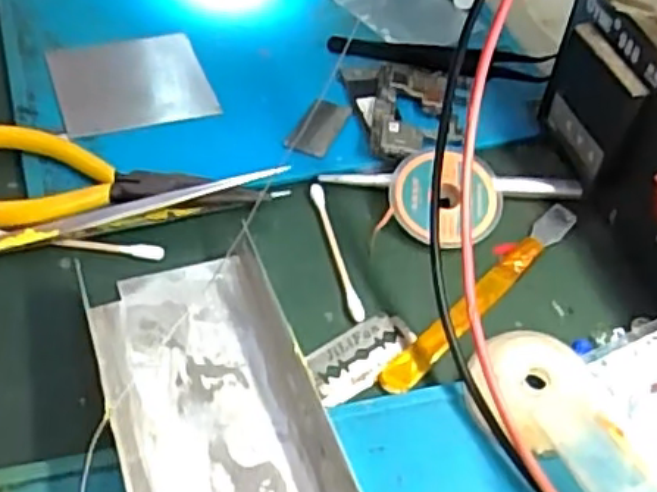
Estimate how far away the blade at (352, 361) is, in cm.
28.8
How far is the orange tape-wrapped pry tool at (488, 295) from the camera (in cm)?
31.4
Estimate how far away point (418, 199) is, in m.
0.330
